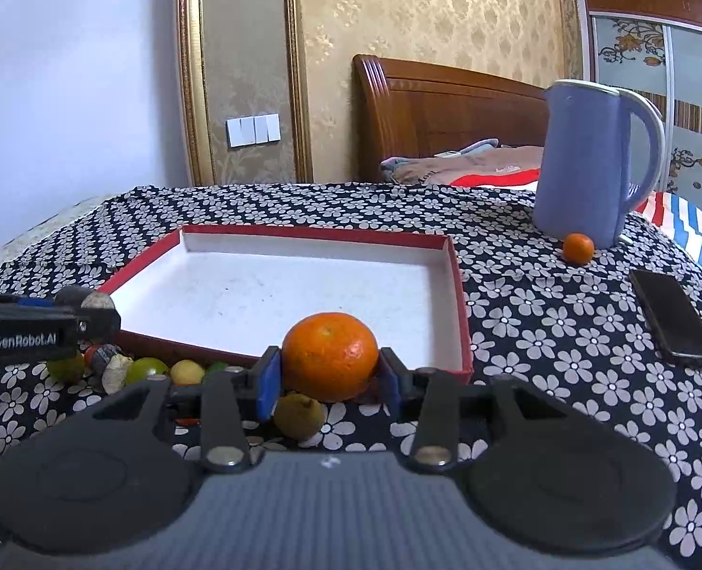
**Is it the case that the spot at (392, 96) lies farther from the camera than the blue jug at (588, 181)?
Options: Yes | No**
Yes

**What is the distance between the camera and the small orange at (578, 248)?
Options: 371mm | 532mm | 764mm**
371mm

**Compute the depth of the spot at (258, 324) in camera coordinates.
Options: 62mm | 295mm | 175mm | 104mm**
295mm

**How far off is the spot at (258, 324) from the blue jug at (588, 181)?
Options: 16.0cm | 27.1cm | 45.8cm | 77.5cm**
45.8cm

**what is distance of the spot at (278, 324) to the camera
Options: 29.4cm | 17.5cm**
29.4cm

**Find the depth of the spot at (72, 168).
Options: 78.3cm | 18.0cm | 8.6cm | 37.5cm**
78.3cm

